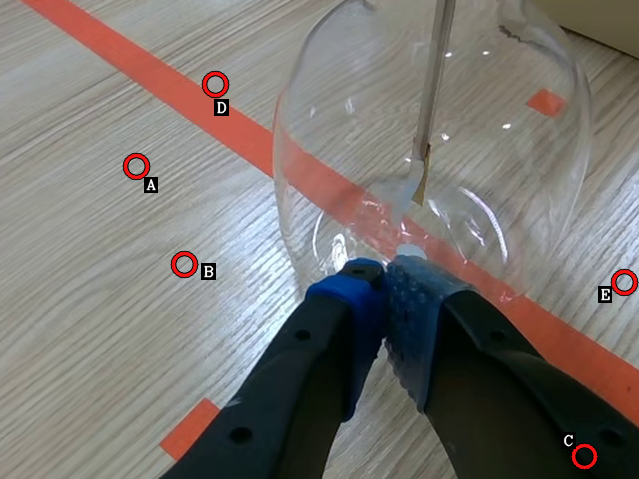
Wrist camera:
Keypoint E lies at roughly 18 centimeters from the camera.
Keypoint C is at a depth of 6 centimeters.
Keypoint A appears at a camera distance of 24 centimeters.
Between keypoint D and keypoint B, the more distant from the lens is keypoint D.
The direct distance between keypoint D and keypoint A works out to 6 centimeters.
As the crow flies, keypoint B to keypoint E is 16 centimeters.
